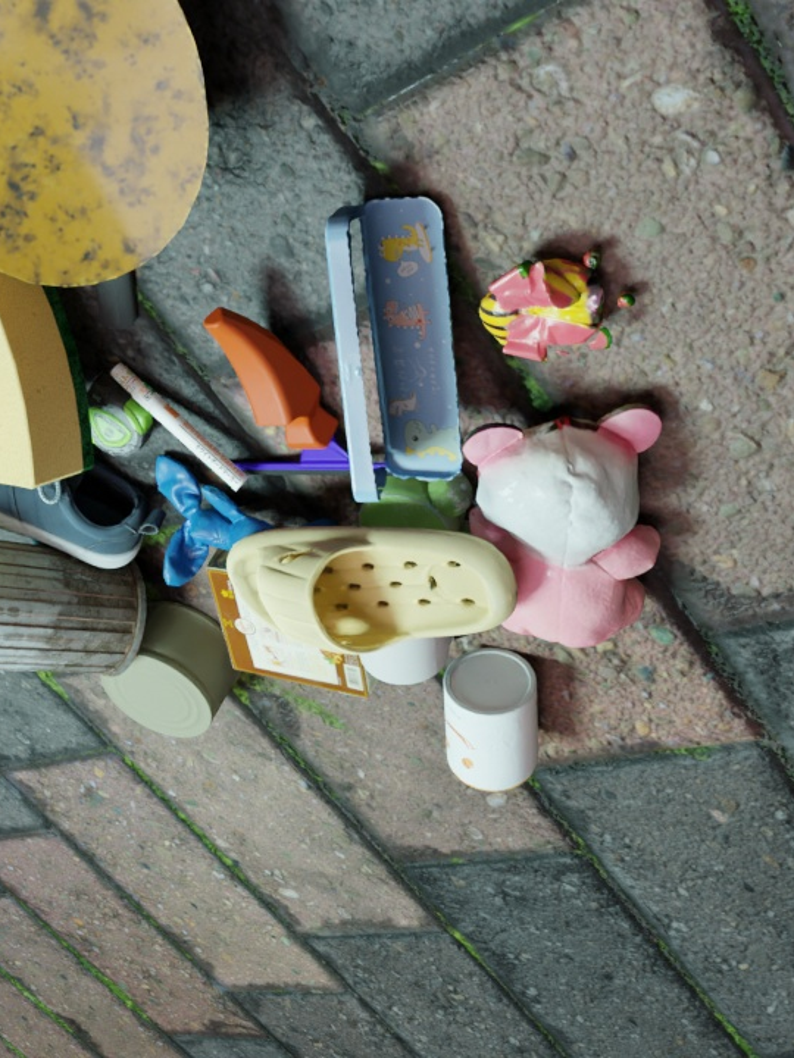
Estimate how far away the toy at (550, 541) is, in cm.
100.2
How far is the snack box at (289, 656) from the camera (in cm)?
125.0
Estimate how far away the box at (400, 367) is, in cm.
93.9
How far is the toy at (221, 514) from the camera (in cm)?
117.8
